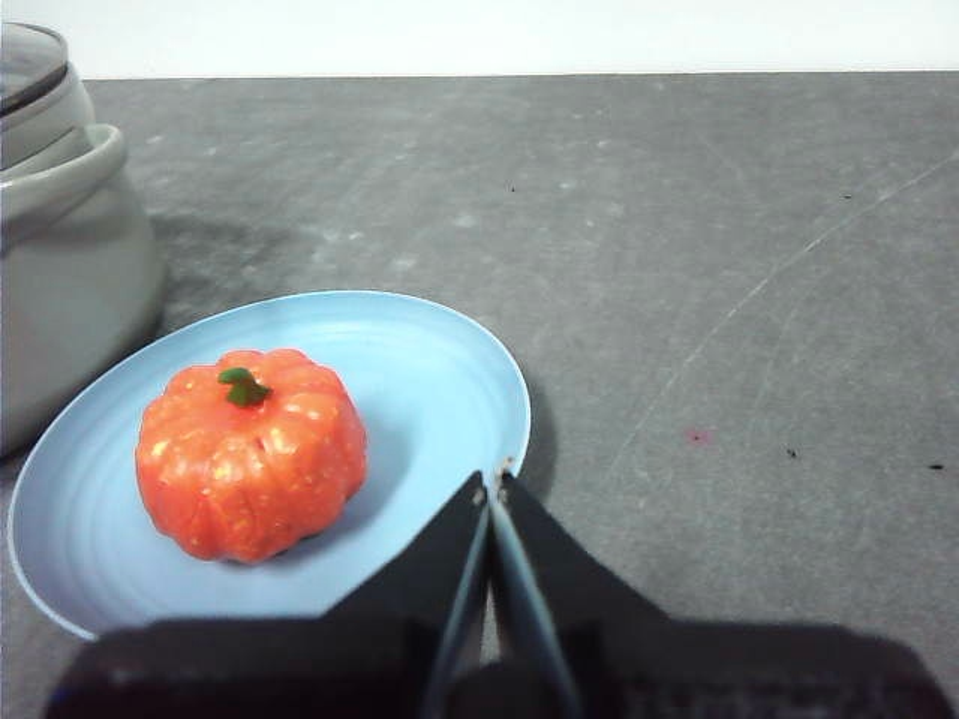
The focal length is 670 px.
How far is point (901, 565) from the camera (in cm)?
23.2
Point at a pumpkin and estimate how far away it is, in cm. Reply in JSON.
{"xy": [250, 450], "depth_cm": 22.1}
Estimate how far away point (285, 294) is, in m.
0.402
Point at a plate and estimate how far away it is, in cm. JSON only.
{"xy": [433, 376], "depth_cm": 32.1}
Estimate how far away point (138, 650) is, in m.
0.053
